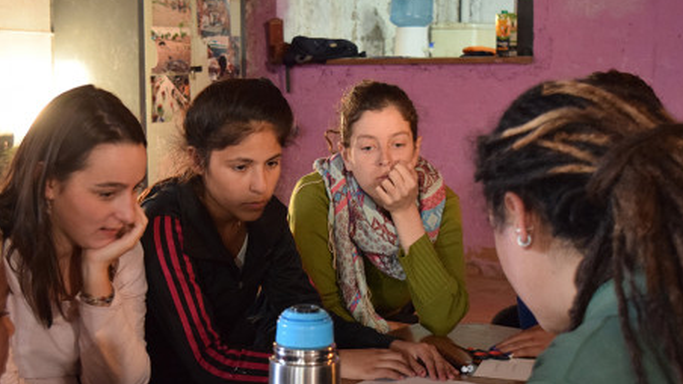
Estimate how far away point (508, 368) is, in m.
1.834
